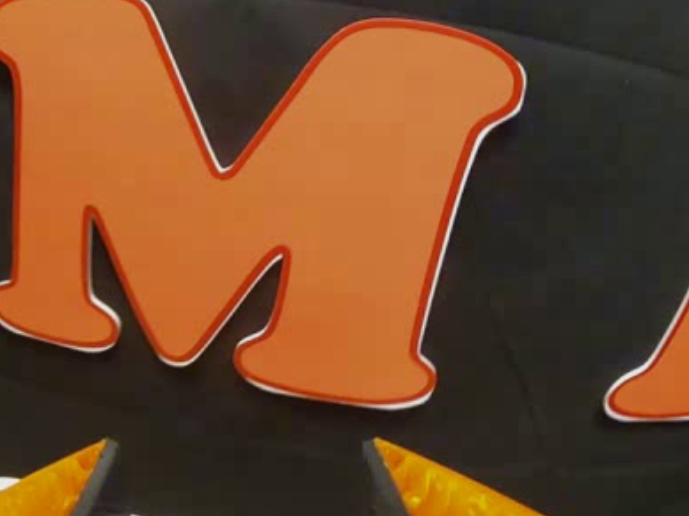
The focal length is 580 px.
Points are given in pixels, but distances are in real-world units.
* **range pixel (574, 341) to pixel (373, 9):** 29.0 cm
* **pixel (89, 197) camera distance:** 34.9 cm
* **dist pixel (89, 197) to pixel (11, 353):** 18.9 cm
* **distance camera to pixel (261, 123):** 32.9 cm
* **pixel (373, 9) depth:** 30.4 cm
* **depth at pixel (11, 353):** 41.3 cm
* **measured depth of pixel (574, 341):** 38.9 cm
